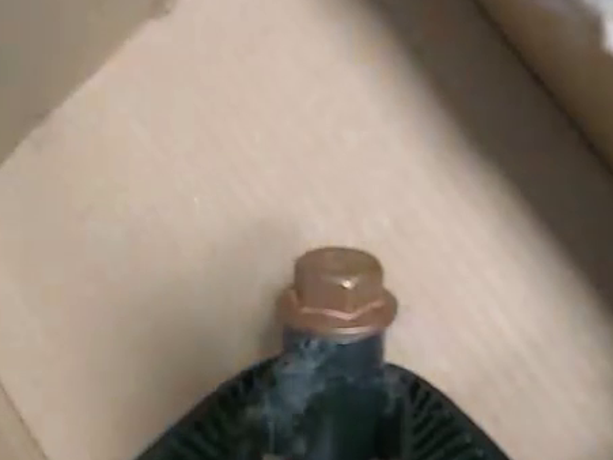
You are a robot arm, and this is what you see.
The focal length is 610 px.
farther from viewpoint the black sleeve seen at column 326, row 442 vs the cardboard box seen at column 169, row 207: cardboard box
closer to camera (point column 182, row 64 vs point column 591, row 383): point column 591, row 383
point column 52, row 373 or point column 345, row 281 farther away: point column 52, row 373
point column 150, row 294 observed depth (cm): 17.4
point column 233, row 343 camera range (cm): 16.5
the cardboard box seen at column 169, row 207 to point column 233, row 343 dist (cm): 4.2
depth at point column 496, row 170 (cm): 14.4
